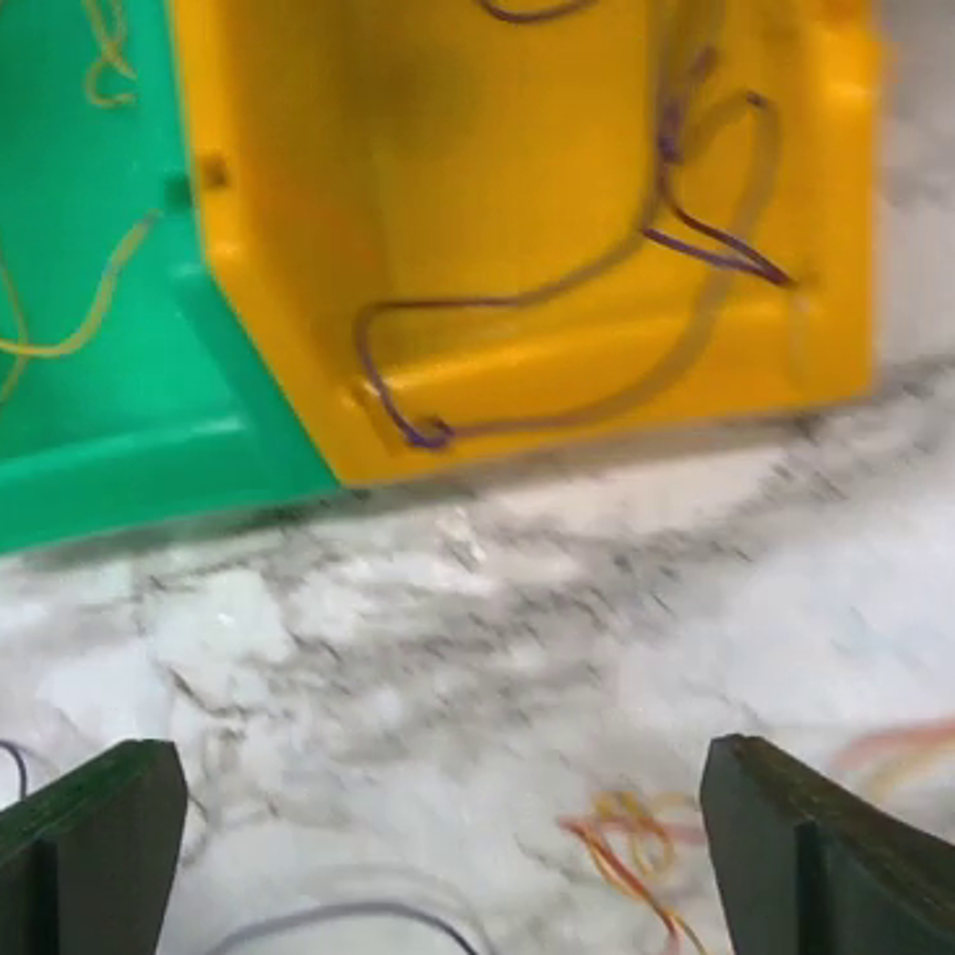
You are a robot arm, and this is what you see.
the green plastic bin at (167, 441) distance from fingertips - 0.130 meters.
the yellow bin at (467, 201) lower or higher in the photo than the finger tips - Higher.
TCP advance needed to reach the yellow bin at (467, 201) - 0.165 meters.
